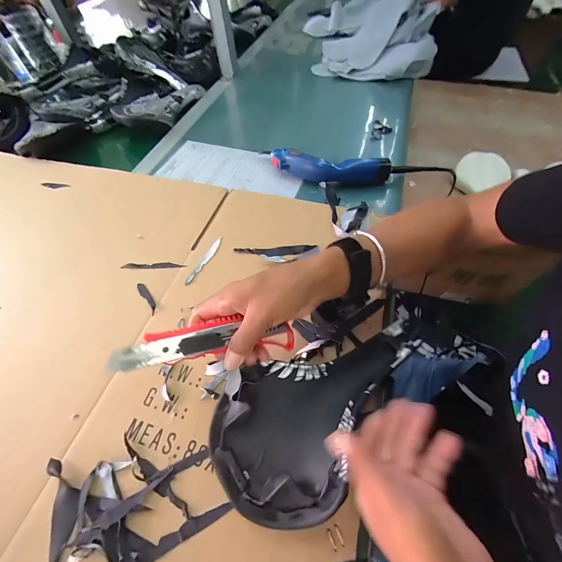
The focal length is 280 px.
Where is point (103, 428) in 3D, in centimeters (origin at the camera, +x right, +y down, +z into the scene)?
(-19.1, 15.9, 29.8)

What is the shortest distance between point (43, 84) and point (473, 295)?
3.401 feet

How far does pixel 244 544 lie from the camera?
0.24m

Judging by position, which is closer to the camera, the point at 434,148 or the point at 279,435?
the point at 279,435

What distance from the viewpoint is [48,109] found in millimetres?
646

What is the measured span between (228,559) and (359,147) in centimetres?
130.7

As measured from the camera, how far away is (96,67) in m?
0.71

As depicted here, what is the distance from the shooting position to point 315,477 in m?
0.25

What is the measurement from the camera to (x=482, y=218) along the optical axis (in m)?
0.28

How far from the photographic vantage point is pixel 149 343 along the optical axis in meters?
0.23

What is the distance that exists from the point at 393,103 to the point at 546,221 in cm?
85.7

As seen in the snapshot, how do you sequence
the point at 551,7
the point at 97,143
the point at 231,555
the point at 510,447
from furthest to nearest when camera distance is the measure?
the point at 551,7 > the point at 97,143 > the point at 510,447 > the point at 231,555

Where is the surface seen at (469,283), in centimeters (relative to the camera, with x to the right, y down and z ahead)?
(23.0, 0.3, 33.6)

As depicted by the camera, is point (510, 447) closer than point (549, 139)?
Yes

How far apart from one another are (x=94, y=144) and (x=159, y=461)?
0.75m

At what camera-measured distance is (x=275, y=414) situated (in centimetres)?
27.9

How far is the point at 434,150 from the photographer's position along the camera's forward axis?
0.94 metres

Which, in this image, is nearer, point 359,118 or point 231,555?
point 231,555

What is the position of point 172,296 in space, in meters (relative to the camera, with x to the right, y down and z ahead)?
(-0.151, 0.022, 0.383)

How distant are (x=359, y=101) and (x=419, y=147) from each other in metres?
0.25

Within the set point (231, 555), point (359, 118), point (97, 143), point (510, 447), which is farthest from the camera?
point (359, 118)

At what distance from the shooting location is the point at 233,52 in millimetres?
784

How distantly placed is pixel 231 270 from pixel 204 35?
0.99 metres
